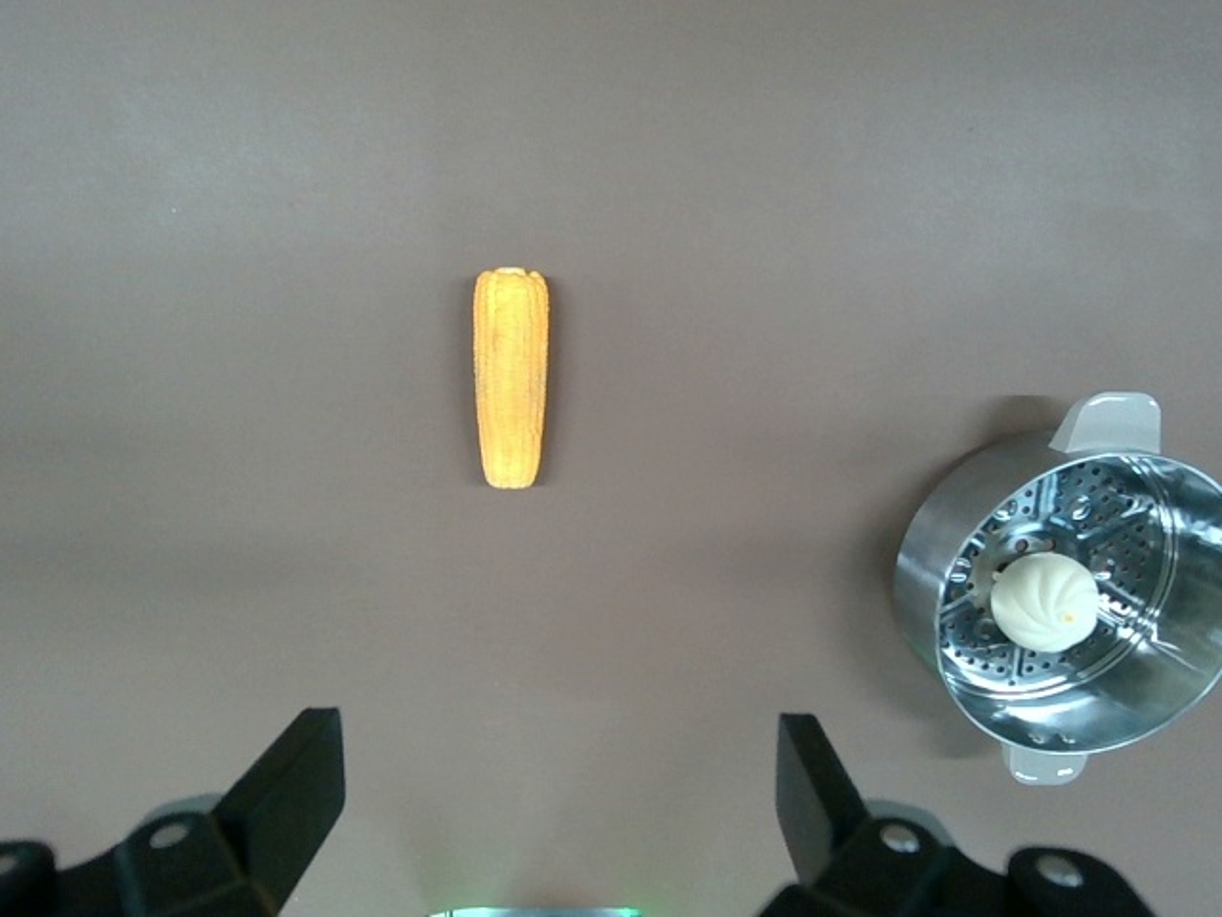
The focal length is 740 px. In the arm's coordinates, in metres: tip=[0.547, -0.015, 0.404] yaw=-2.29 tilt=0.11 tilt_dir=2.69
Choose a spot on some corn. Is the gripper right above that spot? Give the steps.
Corn: pixel (510, 297)
Spot straight below the gripper: (579, 422)
Offset right in the image ≈ -0.043 m
Offset up in the image ≈ 0.094 m
Image right, in the arm's axes = (cos(yaw), sin(yaw)) = (cos(-2.29), sin(-2.29)) = (-0.659, -0.752)
Image up, in the arm's axes = (-sin(yaw), cos(yaw)) = (0.752, -0.659)
Move = offset right × image right + offset up × image up = -0.043 × (-0.659, -0.752) + 0.094 × (0.752, -0.659) = (0.099, -0.030) m
Goal = tip + move = (0.547, -0.015) + (0.099, -0.030) = (0.646, -0.045) m
Length of the move = √(0.099² + (-0.030)²) = 0.103 m
Lined up (within 0.02 m)? 0.103 ≥ 0.02, so no
